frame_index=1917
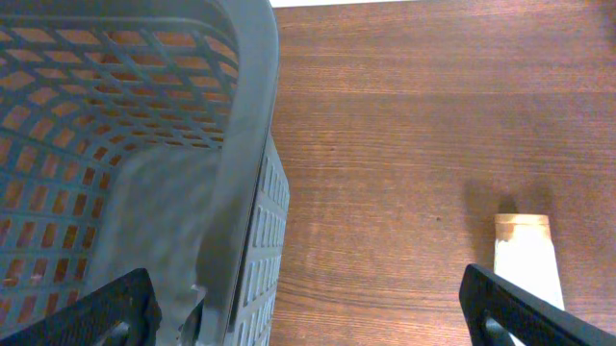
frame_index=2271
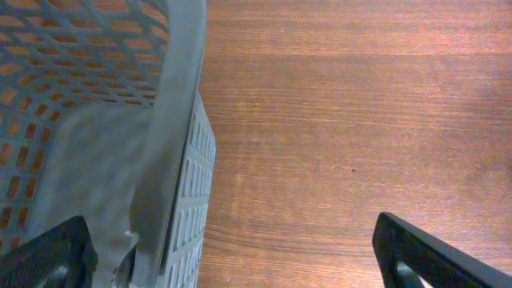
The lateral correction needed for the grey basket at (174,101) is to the left.
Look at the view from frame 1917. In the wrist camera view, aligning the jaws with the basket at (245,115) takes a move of 2.4 cm left and 3.8 cm up.
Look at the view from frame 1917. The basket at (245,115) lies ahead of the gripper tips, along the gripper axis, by 5.0 cm.
